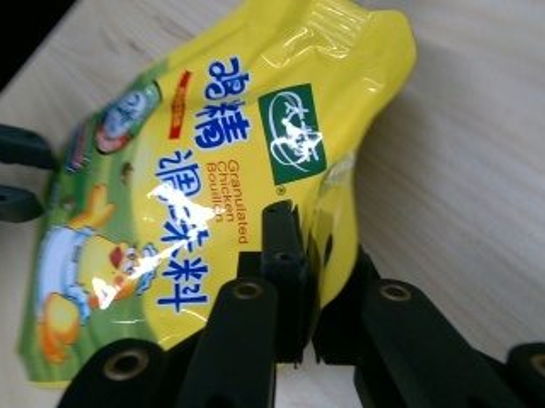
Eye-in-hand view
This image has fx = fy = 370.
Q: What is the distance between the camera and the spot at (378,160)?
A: About 134 mm from the camera.
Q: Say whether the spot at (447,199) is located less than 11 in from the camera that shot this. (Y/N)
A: Y
